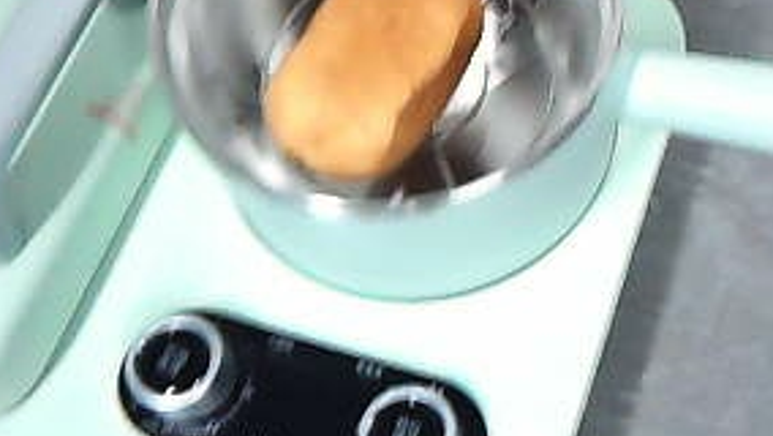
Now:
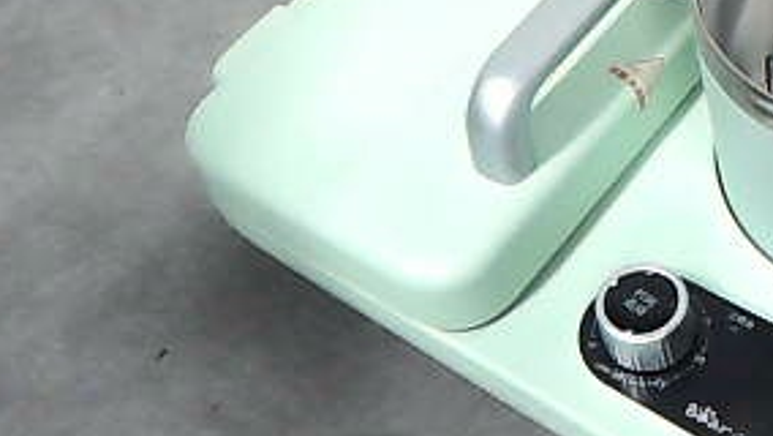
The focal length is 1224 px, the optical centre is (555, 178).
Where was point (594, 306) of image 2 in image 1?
[126, 374]
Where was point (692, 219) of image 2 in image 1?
[210, 245]
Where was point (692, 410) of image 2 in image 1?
out of view
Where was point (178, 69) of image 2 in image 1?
out of view
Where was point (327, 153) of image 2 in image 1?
out of view
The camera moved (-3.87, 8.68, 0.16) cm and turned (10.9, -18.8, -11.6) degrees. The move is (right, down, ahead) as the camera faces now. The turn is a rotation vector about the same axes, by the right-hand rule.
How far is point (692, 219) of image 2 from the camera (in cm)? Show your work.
Same point in image 1: (210, 245)
Lens distortion: small
Corrected for the turn = (210, 245) rotated by (-10.9, 18.8, 11.6) degrees = (586, 447)
Parallax in y = 447 - 219 = 228 px
Pixels from centre = 447 - 178 = 269 px
Depth = (focal length * move down - pixels from centre * move ahead) / parallax = (1224 * 8.68 - 269 * 0.16) / 228 = (10624.32 - 43.04) / 228 = 10581.28 / 228 = 46.4 cm
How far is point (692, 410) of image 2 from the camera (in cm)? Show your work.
Same point in image 1: out of view, so can't triangulate
Depth ≈ 41.8 cm
